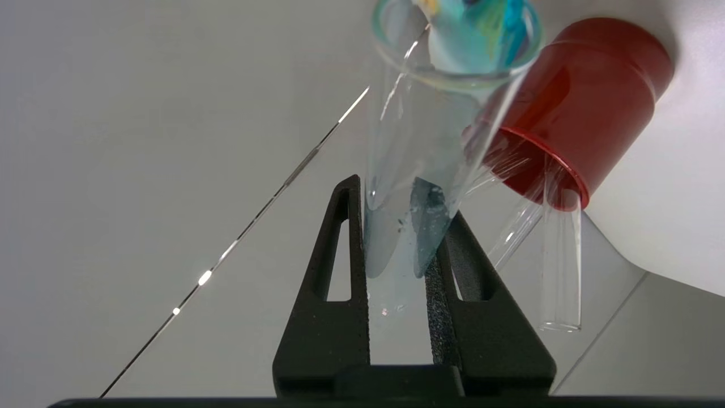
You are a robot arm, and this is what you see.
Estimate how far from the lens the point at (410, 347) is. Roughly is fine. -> 0.40 m
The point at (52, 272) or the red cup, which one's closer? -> the red cup
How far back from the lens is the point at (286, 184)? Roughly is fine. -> 0.33 m
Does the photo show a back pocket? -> no
